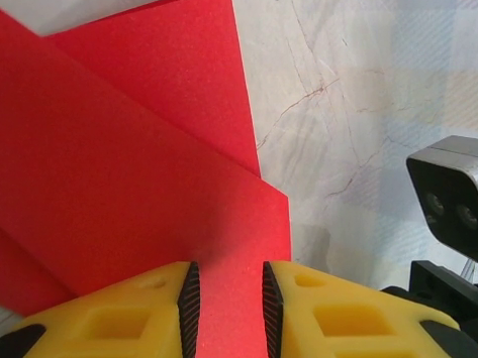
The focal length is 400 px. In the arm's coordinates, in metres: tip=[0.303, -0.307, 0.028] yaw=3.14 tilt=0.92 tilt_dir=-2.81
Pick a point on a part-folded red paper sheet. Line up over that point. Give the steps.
Part-folded red paper sheet: at (111, 170)
Spot straight below the gripper: (212, 273)
Offset right in the image ≈ -0.025 m
Offset up in the image ≈ 0.031 m
Image right, in the arm's axes = (cos(yaw), sin(yaw)) = (cos(3.14), sin(3.14)) = (-1.000, 0.002)
Image up, in the arm's axes = (-sin(yaw), cos(yaw)) = (-0.002, -1.000)
Move = offset right × image right + offset up × image up = -0.025 × (-1.000, 0.002) + 0.031 × (-0.002, -1.000) = (0.025, -0.031) m
Goal = tip + move = (0.303, -0.307) + (0.025, -0.031) = (0.328, -0.338) m
Length of the move = √(0.025² + (-0.031)²) = 0.040 m
Lined up already (within 0.02 m)? 0.040 ≥ 0.02, so no
